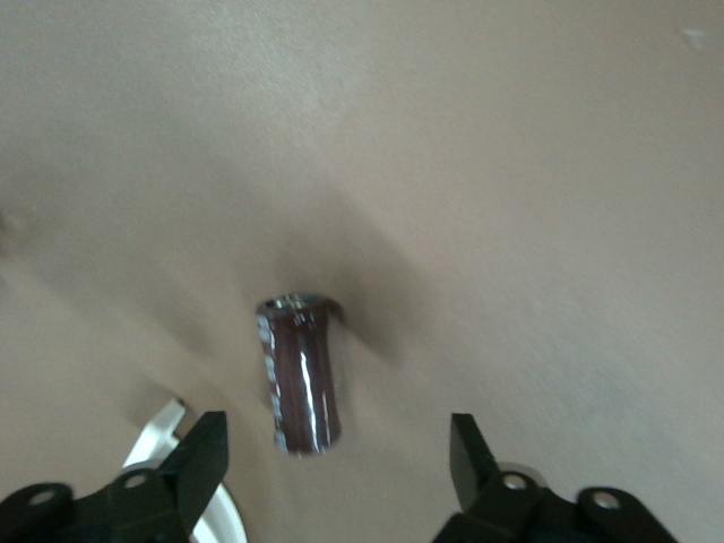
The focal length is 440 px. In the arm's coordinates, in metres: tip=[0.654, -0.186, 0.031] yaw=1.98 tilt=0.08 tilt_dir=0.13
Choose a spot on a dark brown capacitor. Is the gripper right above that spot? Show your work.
Dark brown capacitor: pixel (292, 321)
Where the gripper would land: (342, 414)
Gap right in the picture ~ -0.018 m
Gap up in the picture ~ 0.045 m
Picture right, in the arm's axes = (cos(yaw), sin(yaw)) = (cos(1.98), sin(1.98)) = (-0.398, 0.917)
Picture up, in the arm's axes = (-sin(yaw), cos(yaw)) = (-0.917, -0.398)
Move = gap right * picture right + gap up * picture up = -0.018 * (-0.398, 0.917) + 0.045 * (-0.917, -0.398) = (-0.034, -0.034) m
Target = tip + move = (0.654, -0.186) + (-0.034, -0.034) = (0.620, -0.220) m
Length of the move = sqrt((-0.034)**2 + (-0.034)**2) = 0.048 m
Lined up (within 0.02 m)? 0.048 >= 0.02, so no
